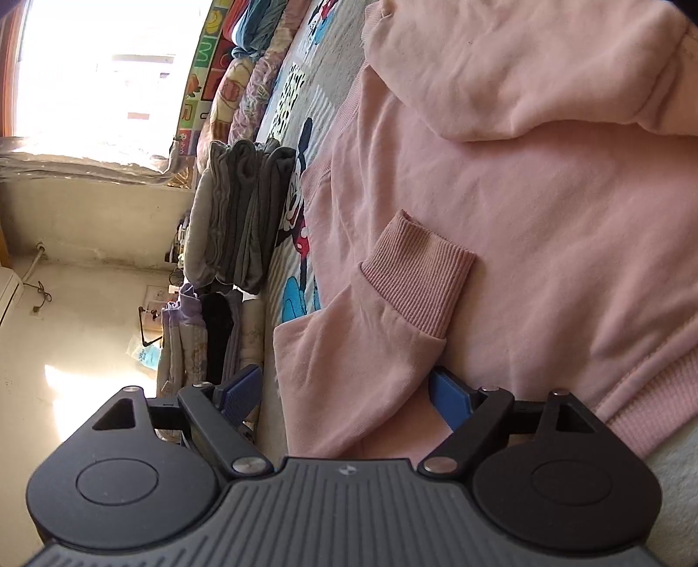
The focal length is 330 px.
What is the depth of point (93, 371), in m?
1.446
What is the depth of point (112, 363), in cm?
153.6
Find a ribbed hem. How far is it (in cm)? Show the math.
Location: (418, 270)
Edge pixels: (397, 310), (441, 237)
Apparent span = sqrt((441 - 397)^2 + (310 - 237)^2) = 85 px
Real span: about 4.1 cm
Distance = focal length * real span / apparent span = 330 * 4.1 / 85 = 15.9 cm
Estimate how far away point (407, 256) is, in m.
0.160
